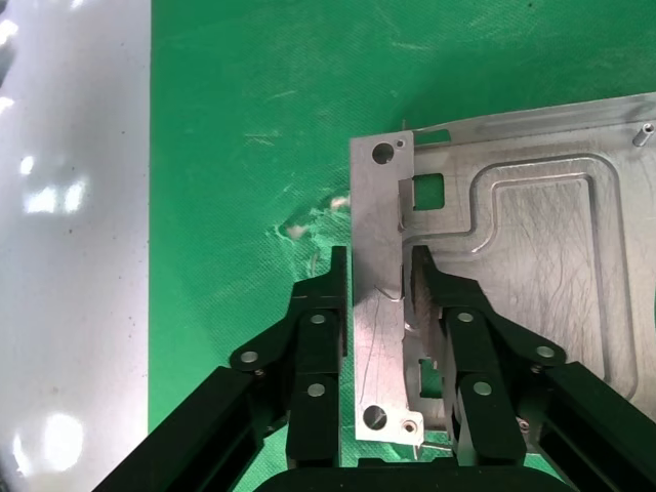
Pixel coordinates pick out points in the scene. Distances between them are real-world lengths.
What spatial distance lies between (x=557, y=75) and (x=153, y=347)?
208 mm

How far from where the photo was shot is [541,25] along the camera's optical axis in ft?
0.569

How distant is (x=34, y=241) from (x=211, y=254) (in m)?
0.281

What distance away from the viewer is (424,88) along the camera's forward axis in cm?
18.7

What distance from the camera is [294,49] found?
213mm

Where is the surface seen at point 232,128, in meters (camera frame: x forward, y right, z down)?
(0.216, -0.046, -0.056)

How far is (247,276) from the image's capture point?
0.200 m

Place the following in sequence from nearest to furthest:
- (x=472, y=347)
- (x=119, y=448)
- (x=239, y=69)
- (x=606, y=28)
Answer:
(x=472, y=347), (x=606, y=28), (x=239, y=69), (x=119, y=448)

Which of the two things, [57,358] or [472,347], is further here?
[57,358]

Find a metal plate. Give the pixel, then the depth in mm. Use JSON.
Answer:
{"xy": [549, 267], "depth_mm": 159}

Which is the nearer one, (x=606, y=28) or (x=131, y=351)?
(x=606, y=28)

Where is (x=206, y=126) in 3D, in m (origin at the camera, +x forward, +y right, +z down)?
(0.221, -0.059, -0.058)

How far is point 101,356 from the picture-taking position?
1.156ft

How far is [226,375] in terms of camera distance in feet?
0.332

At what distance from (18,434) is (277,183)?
1.120 feet

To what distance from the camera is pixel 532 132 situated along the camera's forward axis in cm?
16.3

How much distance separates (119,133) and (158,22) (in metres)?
0.169

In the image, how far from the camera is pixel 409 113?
0.188 metres
